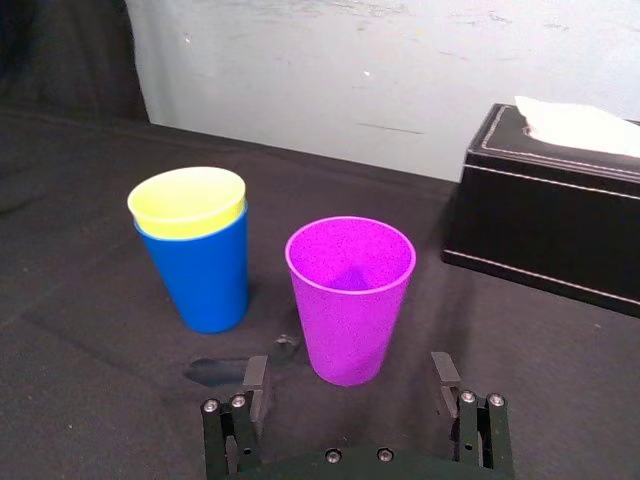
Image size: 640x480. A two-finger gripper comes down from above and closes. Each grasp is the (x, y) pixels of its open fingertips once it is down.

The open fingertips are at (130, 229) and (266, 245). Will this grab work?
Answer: Yes

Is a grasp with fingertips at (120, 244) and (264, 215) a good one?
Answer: Yes

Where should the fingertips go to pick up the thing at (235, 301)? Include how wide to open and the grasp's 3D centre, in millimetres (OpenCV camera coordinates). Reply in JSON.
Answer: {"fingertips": [[122, 250], [265, 221]], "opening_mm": 84, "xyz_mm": [-76, -7, 237]}

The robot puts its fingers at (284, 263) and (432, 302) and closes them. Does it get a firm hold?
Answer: Yes

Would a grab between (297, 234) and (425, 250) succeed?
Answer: No

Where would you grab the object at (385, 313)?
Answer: [[269, 289], [428, 298]]

